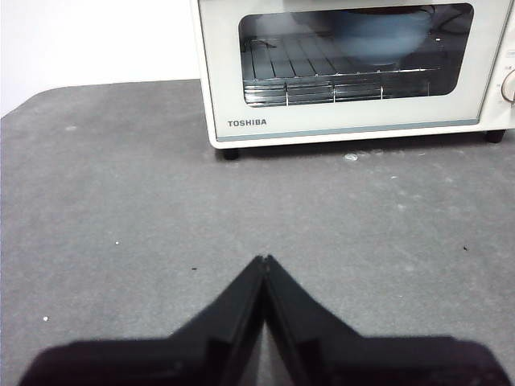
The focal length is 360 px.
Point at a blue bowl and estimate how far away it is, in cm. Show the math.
Location: (378, 39)
Edges: (335, 38), (426, 36)
Apparent span = sqrt((426 - 335)**2 + (38 - 36)**2) = 91 px
Actual span ~ 8.8 cm
Depth = focal length * actual span / apparent span = 360 * 8.8 / 91 = 34.8 cm
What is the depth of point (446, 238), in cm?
30.8
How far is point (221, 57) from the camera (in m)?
0.350
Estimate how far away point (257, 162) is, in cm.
42.8
